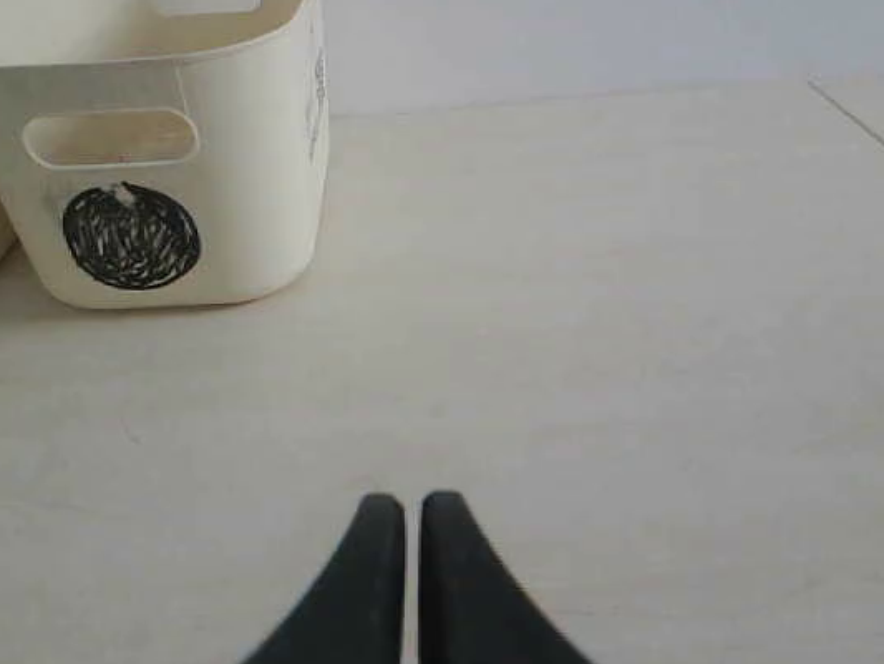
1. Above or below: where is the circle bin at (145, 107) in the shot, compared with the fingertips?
Above
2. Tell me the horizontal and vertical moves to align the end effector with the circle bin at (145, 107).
Left 5 inches, then up 1 inch
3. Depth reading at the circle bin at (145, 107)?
About 15 inches
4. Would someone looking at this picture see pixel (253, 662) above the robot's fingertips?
No
